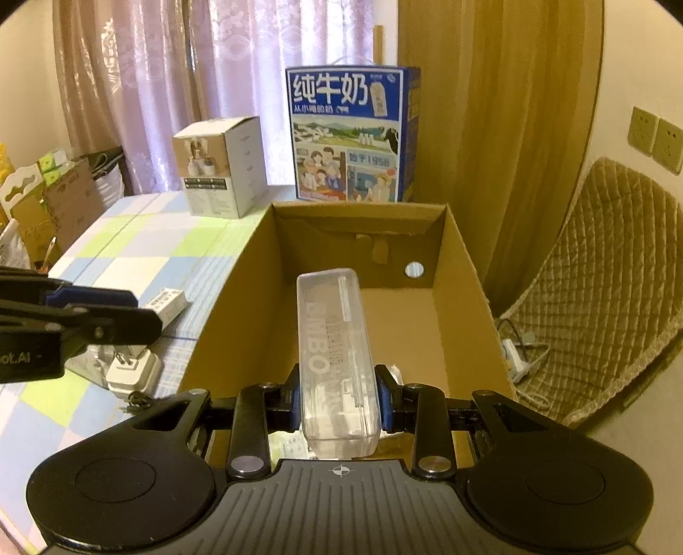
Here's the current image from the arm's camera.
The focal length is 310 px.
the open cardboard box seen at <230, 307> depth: 26.5 cm
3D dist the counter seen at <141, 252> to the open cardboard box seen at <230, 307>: 40.5 cm
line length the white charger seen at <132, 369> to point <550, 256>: 87.0 cm
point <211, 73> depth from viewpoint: 110.9 cm
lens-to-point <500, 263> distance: 81.9 cm
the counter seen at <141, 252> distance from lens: 53.0 cm
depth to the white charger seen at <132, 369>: 30.6 cm
